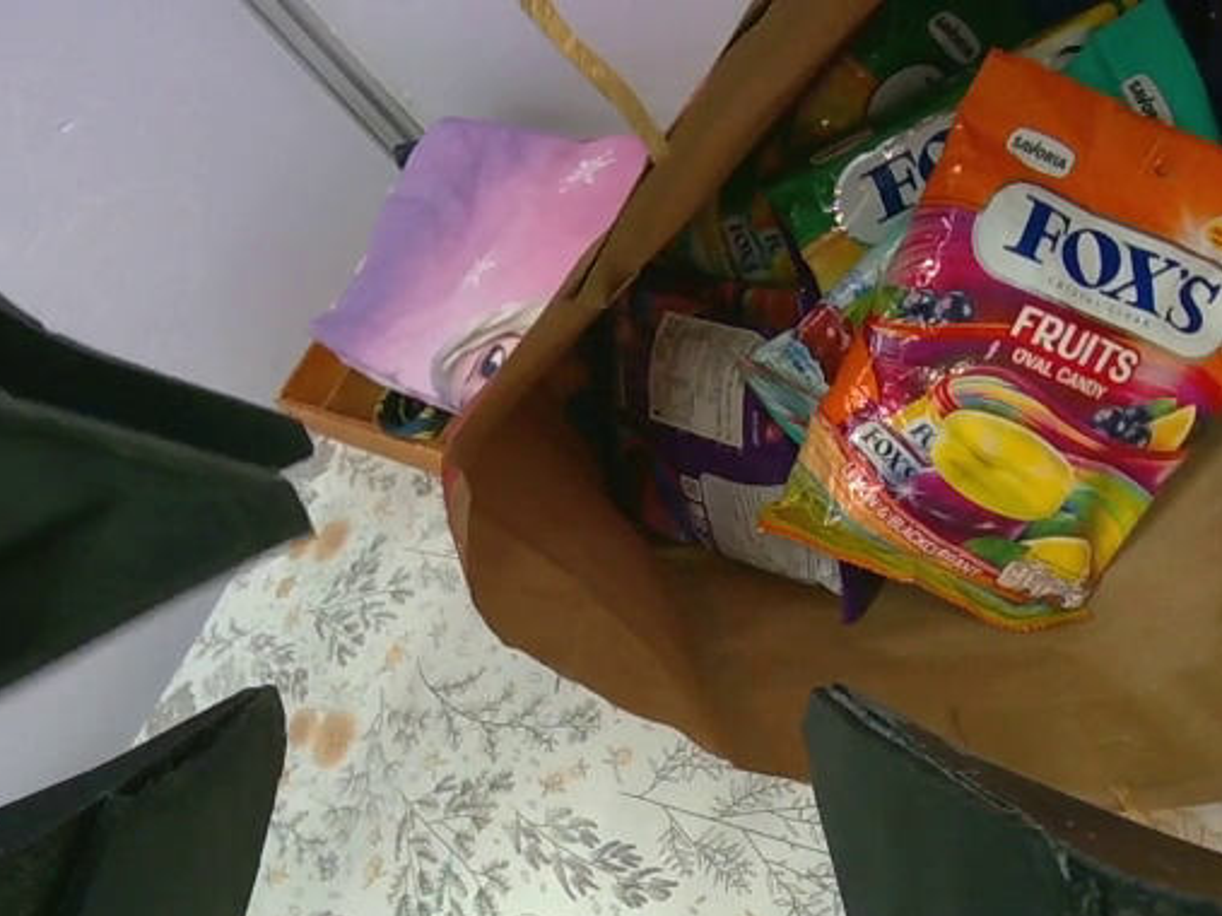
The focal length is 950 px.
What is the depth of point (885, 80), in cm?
34.9
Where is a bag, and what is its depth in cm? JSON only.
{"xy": [1170, 700], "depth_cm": 32.1}
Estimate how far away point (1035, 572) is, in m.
0.349
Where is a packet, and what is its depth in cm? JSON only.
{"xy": [987, 451], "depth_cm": 33.1}
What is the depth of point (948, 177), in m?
0.315
